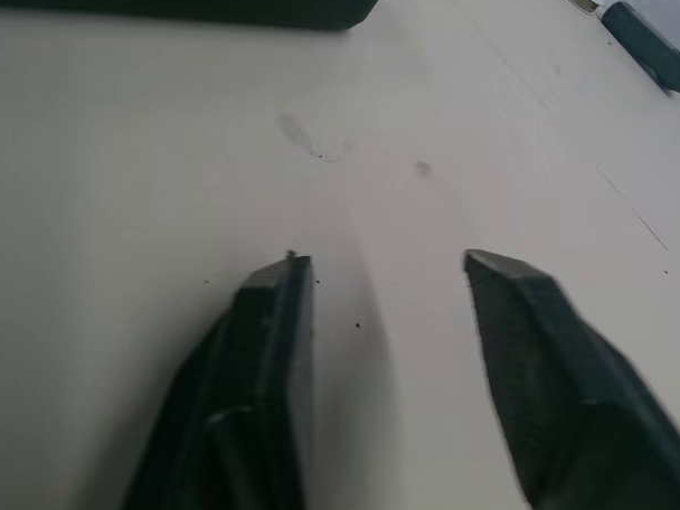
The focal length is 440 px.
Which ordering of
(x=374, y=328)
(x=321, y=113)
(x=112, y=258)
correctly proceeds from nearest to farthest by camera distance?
(x=112, y=258) < (x=374, y=328) < (x=321, y=113)

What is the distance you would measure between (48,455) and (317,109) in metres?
0.12

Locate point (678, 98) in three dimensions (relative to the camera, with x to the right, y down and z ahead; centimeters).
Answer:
(41.4, -19.1, 52.8)

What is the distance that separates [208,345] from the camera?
2.66 inches

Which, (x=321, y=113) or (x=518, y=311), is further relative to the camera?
(x=321, y=113)

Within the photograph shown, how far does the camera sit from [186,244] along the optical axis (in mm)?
97

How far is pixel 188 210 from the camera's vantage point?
102 mm

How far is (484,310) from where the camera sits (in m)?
0.10

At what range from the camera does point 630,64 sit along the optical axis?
19.26 inches

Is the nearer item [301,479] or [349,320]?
[301,479]

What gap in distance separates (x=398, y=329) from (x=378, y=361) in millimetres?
12

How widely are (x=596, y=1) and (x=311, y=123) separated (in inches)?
20.19

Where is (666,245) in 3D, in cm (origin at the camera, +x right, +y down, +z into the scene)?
(18.9, -0.5, 25.1)

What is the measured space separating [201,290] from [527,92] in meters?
0.24

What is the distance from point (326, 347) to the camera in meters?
0.10

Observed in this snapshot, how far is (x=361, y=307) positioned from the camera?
111 millimetres

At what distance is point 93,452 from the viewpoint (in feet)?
0.24

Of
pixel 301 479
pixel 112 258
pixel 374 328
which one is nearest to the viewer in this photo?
pixel 301 479

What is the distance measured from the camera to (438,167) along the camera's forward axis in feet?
0.55

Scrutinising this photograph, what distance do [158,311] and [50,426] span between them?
1.00 inches

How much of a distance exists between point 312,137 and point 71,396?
0.317ft

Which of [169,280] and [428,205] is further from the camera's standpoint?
[428,205]

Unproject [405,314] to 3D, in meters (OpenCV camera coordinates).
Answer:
(0.017, 0.016, 0.116)
